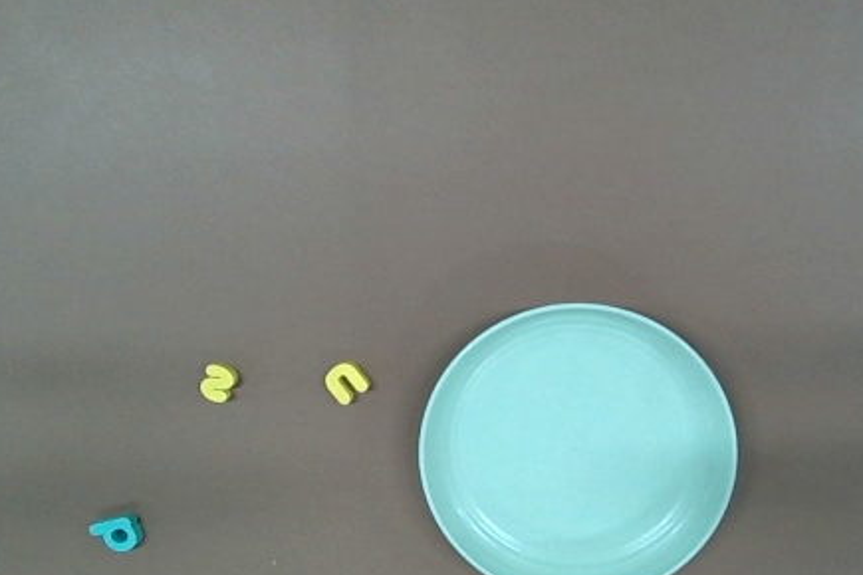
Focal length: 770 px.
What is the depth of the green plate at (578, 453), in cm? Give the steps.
True size ≈ 19.8 cm
Edges: (419, 454), (737, 454)
Apparent size = 737 − 419 = 318 px
Distance = focal length × true size ÷ apparent size = 770 × 19.8 ÷ 318 = 47.9 cm
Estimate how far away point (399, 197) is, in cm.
47.6
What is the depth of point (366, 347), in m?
0.498
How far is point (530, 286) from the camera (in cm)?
48.3
